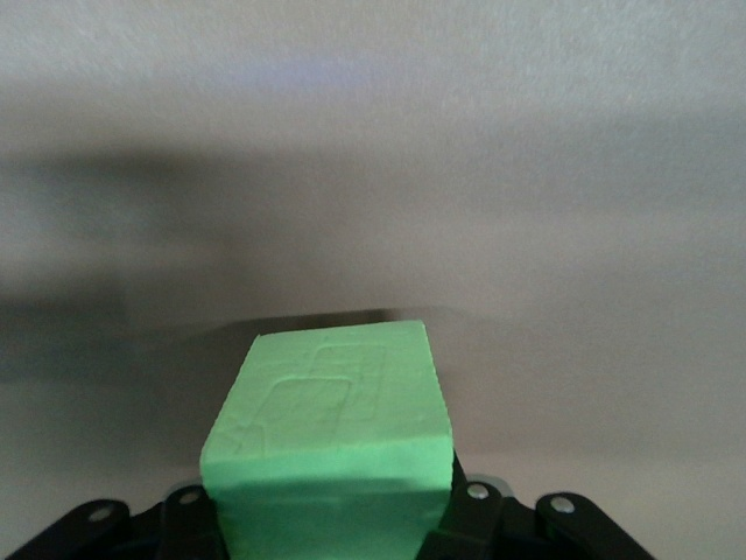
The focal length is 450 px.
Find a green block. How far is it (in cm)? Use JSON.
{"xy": [328, 461], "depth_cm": 10.3}
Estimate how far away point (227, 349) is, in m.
0.183
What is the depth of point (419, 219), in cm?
16.6
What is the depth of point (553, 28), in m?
0.144
